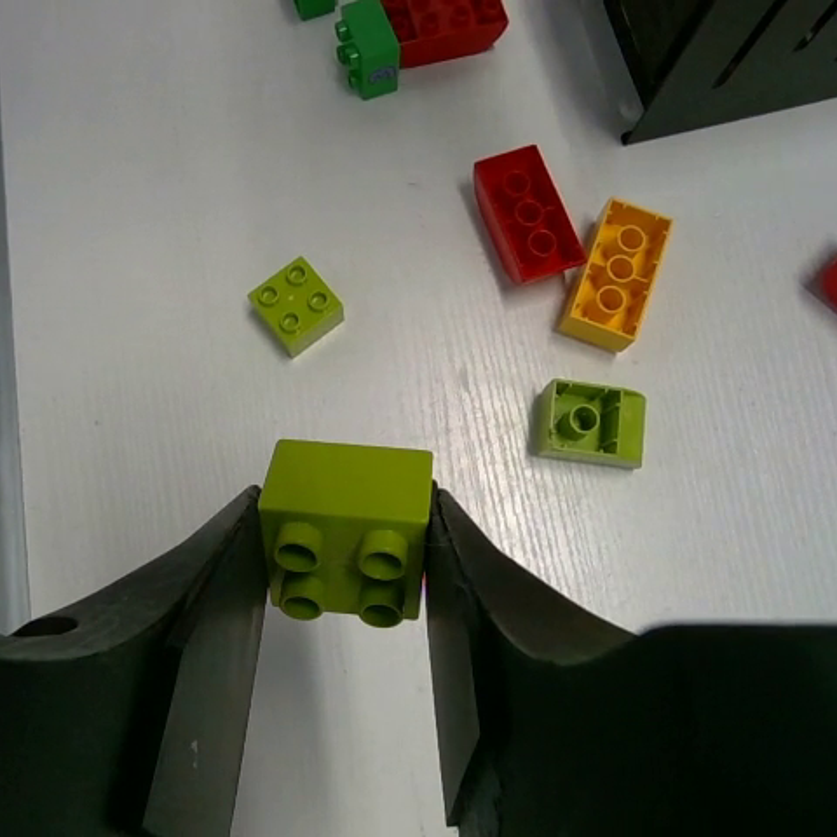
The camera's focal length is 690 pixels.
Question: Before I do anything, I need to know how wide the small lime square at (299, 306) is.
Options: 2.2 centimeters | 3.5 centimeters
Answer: 3.5 centimeters

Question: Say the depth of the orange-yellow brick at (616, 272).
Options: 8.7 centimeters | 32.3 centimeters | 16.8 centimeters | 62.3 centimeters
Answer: 32.3 centimeters

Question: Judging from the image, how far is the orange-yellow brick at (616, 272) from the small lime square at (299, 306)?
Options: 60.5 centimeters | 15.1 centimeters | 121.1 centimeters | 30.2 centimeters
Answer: 15.1 centimeters

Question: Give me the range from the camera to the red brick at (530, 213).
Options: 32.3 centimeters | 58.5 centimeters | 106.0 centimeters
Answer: 32.3 centimeters

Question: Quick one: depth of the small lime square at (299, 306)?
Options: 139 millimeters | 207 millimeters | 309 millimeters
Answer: 309 millimeters

